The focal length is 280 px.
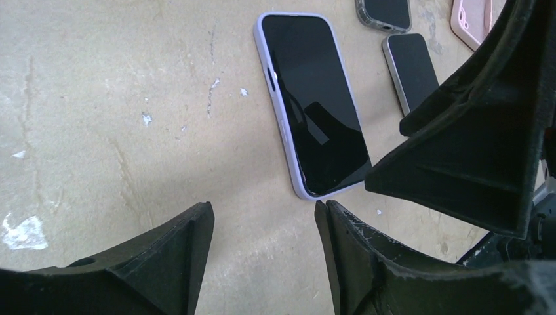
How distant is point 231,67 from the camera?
208 millimetres

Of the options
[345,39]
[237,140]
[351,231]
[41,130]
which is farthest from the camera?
[345,39]

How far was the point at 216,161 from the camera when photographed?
19.4 centimetres

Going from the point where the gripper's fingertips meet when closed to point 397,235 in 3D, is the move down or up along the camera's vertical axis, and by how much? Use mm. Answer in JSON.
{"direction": "down", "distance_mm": 49}

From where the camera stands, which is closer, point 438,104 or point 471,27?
point 438,104

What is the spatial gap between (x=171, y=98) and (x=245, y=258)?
0.393 ft

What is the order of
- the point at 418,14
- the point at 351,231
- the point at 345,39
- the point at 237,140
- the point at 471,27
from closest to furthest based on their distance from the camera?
the point at 351,231 → the point at 237,140 → the point at 345,39 → the point at 418,14 → the point at 471,27

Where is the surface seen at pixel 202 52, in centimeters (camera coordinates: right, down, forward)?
(-5.7, -7.6, 19.8)

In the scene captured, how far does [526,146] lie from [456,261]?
0.26 metres

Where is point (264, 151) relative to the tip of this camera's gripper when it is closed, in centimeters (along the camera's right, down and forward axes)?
(-0.6, -3.2, 6.5)

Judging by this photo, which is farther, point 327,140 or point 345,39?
point 345,39

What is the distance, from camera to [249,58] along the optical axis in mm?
217

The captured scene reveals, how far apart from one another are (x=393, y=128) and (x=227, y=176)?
7.19 inches

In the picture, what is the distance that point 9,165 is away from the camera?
0.465ft

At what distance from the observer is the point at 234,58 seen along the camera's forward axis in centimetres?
21.0

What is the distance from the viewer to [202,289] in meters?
0.18

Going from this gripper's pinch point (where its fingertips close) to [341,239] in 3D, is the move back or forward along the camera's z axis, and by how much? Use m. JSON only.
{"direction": "back", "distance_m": 0.042}

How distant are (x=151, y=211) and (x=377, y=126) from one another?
0.21 m

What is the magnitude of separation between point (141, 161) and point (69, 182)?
38mm

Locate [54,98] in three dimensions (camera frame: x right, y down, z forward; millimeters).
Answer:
(-126, -34, 154)

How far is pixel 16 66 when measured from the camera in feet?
0.48

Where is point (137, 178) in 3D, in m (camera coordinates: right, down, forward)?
(-0.088, 0.011, 0.169)

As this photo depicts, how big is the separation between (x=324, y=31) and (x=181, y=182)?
0.566 ft

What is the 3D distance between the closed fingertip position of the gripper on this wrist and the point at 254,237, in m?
0.06

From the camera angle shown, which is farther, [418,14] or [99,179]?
[418,14]

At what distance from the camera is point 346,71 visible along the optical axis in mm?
266

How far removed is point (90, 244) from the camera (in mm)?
154
